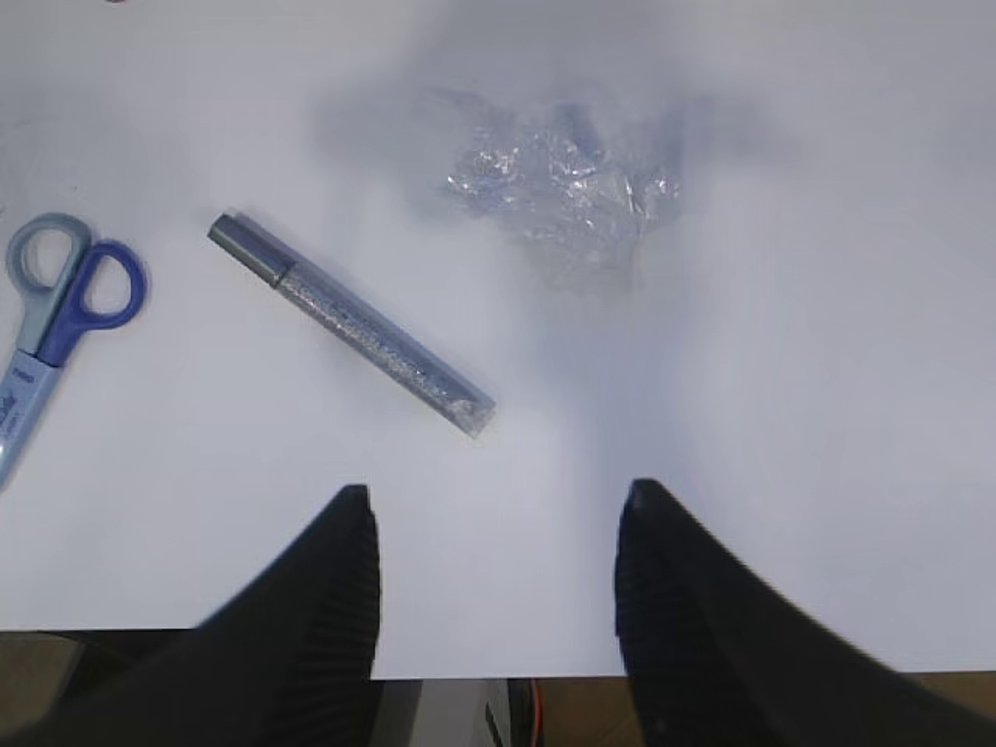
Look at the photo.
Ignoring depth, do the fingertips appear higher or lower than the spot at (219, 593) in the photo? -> The fingertips are higher in the photo.
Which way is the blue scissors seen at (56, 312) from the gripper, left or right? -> From what I can see, left.
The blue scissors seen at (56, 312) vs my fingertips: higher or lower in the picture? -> In the picture, the blue scissors seen at (56, 312) appears higher than the fingertips.
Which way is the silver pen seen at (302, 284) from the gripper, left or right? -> From what I can see, left.
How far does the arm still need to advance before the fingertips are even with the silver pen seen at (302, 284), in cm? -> About 18.1 cm along the axis.
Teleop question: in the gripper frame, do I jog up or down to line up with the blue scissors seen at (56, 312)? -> The gripper should go down.
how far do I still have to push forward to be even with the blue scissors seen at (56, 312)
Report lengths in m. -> 0.188 m along the approach axis.
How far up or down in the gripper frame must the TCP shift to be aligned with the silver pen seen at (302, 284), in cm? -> You'd move 2.8 cm down.
